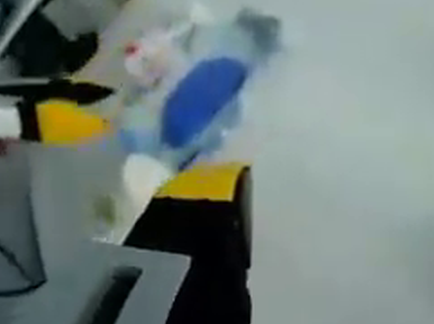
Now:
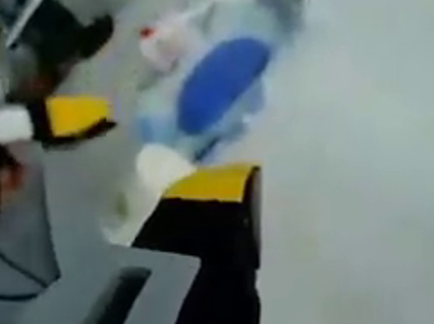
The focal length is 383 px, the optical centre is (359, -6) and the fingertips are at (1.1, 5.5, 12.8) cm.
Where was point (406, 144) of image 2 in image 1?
[376, 159]
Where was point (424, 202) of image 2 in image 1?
[397, 213]
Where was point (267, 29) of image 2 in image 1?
[245, 50]
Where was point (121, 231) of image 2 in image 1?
[109, 235]
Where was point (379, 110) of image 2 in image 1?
[349, 127]
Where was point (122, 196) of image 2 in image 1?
[109, 203]
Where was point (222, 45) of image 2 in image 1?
[202, 64]
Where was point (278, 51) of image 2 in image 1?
[254, 70]
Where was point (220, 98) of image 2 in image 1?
[201, 113]
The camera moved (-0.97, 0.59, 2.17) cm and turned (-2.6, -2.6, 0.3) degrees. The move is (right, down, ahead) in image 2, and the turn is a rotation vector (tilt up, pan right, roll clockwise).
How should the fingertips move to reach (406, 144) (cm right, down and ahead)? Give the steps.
Match in image 1: (376, 159)
Lens distortion: too large to triangulate
Depth: about 22.0 cm
Right of the camera: about 2.9 cm
Down from the camera: about 9.2 cm
From the fingertips = (right, down, depth) - fingertips = (2.9, 9.2, 22.0) - (1.1, 5.5, 12.8) = (1.8, 3.7, 9.2) cm
Would the fingertips close on that exact spot? no
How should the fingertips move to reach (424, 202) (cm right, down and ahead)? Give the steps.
Match in image 1: (397, 213)
Lens distortion: too large to triangulate
Depth: about 18.9 cm
Right of the camera: about 3.6 cm
Down from the camera: about 11.6 cm
From the fingertips = (right, down, depth) - fingertips = (3.6, 11.6, 18.9) - (1.1, 5.5, 12.8) = (2.5, 6.1, 6.1) cm
Would the fingertips close on that exact spot? no
